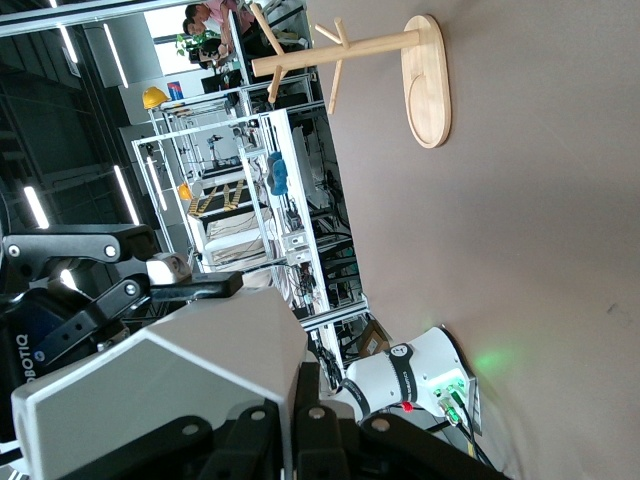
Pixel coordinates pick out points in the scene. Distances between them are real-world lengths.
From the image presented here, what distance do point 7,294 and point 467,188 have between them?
0.650 m

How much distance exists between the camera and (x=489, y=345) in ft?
2.482

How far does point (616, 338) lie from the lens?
0.460m

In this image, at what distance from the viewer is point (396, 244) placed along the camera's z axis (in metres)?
1.121

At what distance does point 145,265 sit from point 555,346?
587mm

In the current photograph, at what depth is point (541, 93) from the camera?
1.538ft

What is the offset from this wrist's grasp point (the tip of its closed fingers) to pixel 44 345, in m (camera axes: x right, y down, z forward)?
(-0.146, -0.001, 0.053)

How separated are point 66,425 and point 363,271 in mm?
1465

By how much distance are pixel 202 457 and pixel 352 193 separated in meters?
1.355

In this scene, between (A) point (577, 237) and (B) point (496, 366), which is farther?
(B) point (496, 366)

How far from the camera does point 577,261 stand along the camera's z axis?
48.6 centimetres

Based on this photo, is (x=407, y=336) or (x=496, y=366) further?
(x=407, y=336)

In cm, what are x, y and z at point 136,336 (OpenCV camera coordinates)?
(-7.2, 3.7, 14.9)

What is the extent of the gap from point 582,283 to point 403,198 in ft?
1.746

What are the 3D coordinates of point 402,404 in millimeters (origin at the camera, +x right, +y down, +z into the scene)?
(195, 399, 942)

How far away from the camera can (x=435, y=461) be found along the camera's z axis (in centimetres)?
9.3

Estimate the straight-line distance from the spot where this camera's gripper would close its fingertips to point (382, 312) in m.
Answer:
1.349

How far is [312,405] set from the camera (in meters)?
0.122

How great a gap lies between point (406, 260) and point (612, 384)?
2.029 ft

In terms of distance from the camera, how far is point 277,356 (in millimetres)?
142

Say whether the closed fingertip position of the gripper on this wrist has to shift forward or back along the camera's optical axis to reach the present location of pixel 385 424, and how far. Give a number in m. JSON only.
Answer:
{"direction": "back", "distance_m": 0.056}

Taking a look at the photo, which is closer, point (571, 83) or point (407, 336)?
point (571, 83)

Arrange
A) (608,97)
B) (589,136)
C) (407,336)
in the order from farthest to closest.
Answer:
(407,336) > (589,136) > (608,97)

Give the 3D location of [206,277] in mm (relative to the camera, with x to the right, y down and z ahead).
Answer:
(-63, 20, 212)

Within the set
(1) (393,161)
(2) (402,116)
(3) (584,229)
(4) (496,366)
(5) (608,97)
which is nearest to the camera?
(5) (608,97)

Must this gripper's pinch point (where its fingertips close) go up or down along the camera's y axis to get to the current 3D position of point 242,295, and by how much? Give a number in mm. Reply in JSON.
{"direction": "up", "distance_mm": 34}

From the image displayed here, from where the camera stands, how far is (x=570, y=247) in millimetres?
491
